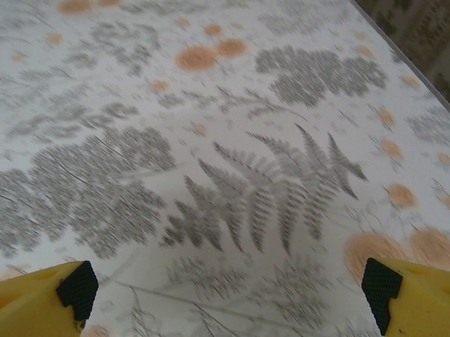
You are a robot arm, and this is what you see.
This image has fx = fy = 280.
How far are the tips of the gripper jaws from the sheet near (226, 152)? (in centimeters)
About 13.3 centimeters from the sheet near (226, 152).
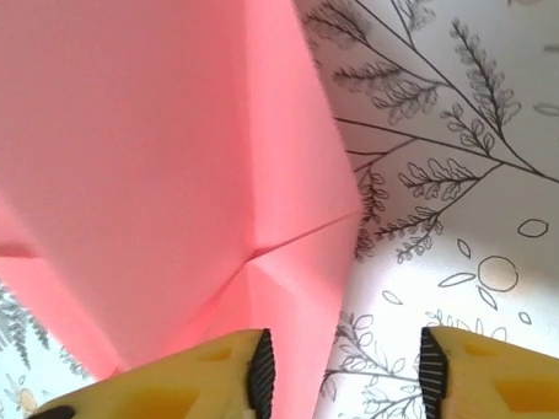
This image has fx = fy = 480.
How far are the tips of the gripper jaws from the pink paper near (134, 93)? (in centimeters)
About 7.0 centimeters from the pink paper near (134, 93).
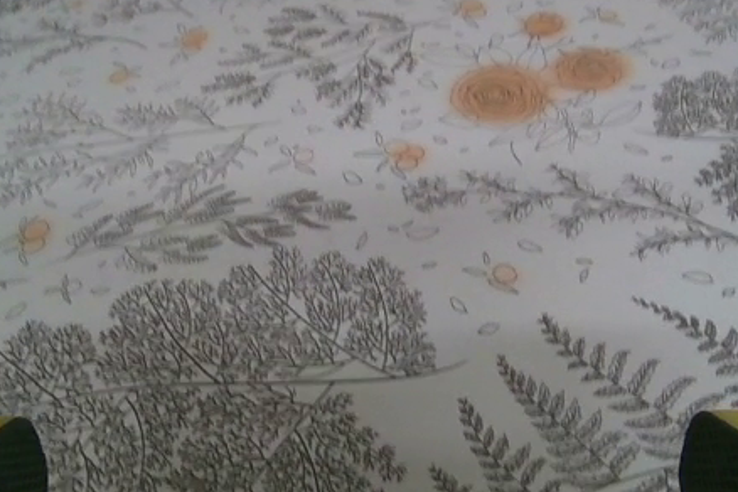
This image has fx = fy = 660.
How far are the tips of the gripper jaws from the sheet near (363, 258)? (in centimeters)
About 13.3 centimeters from the sheet near (363, 258).
